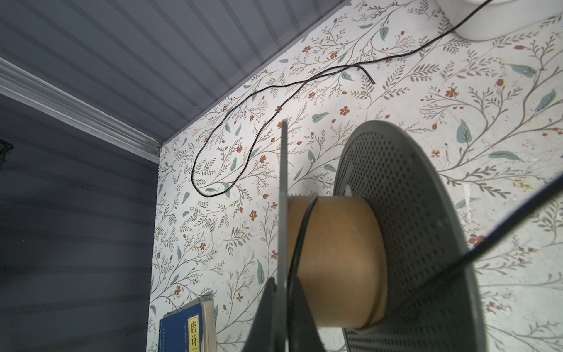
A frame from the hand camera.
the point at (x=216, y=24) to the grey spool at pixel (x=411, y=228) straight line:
52.5 centimeters
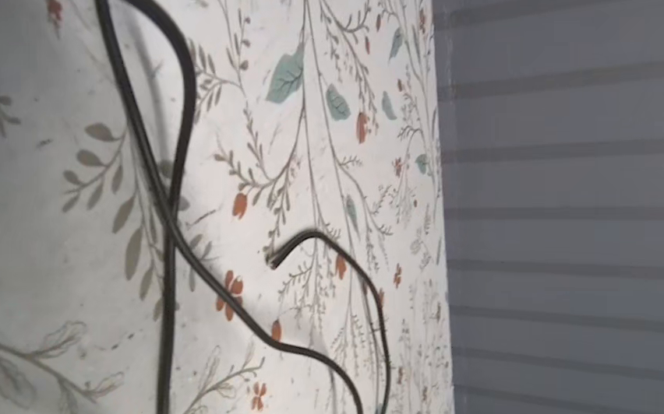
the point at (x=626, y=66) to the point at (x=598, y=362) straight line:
28.1 centimeters
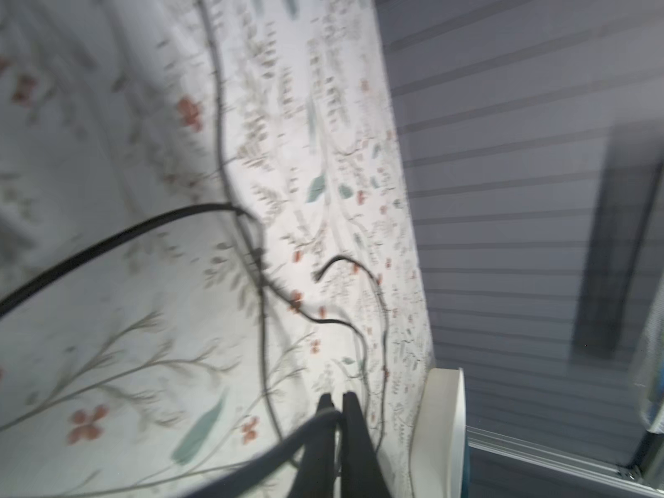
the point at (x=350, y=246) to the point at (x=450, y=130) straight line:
28.9 centimeters
